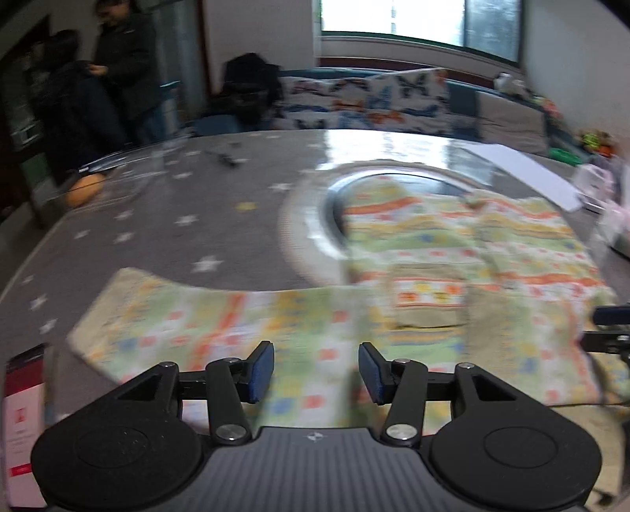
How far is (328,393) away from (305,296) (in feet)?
0.26

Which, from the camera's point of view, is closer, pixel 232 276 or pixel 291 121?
pixel 232 276

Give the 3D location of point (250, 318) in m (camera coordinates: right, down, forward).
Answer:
(-0.049, 0.031, 0.214)

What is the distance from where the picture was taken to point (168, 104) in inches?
102.75

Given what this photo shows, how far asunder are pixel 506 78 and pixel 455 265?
92.14 inches

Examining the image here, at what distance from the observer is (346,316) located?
0.686 ft

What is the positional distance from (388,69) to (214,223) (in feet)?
7.32

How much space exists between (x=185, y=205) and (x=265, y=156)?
0.17 meters

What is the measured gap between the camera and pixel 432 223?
27.9 centimetres

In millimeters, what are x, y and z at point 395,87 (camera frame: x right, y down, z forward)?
(498, -1203, 1529)

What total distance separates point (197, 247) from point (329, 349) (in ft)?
0.58

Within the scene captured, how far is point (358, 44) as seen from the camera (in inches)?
74.95

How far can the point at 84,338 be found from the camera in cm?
19.5

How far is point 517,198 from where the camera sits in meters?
0.36

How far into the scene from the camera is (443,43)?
187.3 cm

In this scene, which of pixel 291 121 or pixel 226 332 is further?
pixel 291 121

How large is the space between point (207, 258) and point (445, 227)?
0.785 feet

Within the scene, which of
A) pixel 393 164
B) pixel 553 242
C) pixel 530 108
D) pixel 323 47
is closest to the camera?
pixel 553 242

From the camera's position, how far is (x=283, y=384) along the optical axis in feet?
0.57

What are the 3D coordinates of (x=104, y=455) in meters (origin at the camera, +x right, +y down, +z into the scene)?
(-0.044, 0.037, 0.040)

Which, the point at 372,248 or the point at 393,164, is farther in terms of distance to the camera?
the point at 393,164

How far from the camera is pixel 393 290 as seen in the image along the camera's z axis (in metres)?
0.23

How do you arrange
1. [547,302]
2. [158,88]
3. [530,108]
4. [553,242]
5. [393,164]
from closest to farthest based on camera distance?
[547,302], [553,242], [393,164], [158,88], [530,108]
